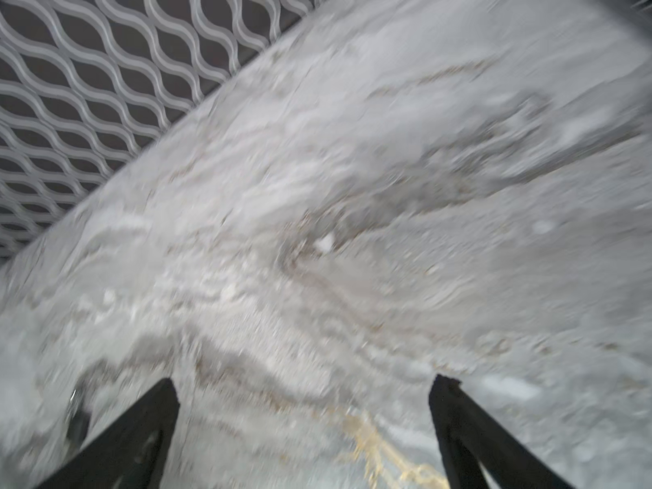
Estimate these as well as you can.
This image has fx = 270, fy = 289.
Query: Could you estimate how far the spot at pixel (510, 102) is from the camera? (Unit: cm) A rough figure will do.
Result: about 25 cm
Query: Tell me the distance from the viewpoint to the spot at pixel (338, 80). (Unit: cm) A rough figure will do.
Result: about 33 cm
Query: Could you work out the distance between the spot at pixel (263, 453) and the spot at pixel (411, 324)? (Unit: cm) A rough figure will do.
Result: about 18 cm
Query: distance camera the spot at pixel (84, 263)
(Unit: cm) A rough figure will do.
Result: about 44 cm
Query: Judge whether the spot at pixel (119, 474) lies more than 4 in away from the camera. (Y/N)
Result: N
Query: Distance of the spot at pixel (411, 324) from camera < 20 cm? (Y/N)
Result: N
